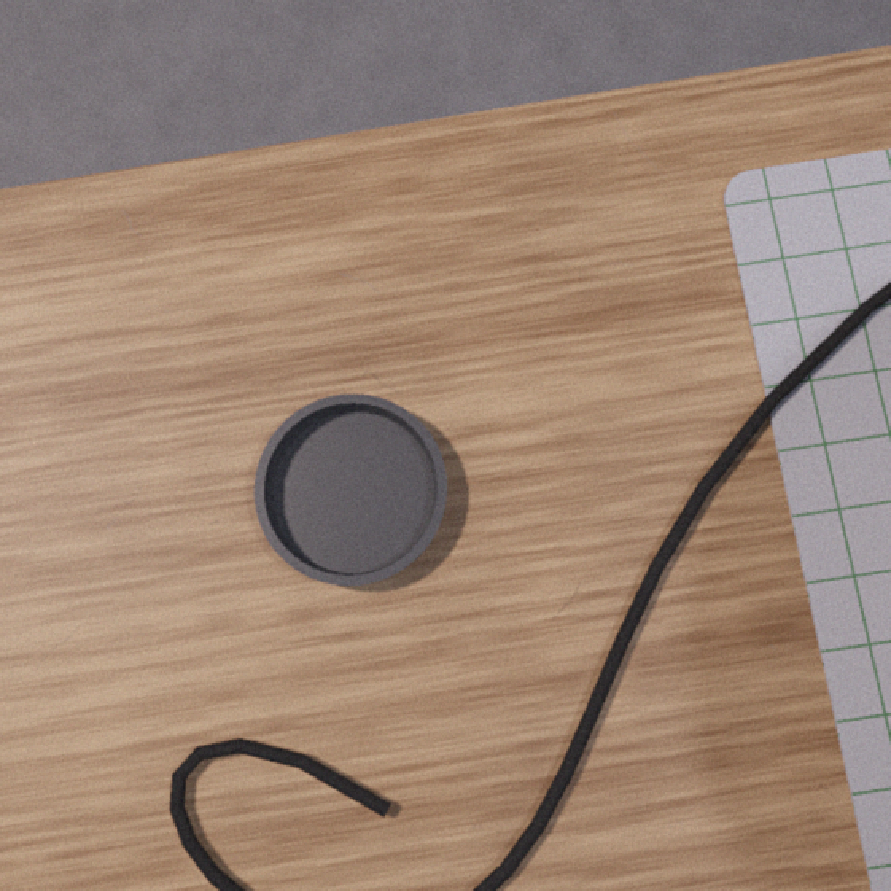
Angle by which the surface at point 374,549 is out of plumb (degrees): 90
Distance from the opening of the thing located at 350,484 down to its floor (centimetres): 0.8
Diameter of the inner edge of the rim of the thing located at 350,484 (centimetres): 5.6
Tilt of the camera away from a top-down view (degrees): 10
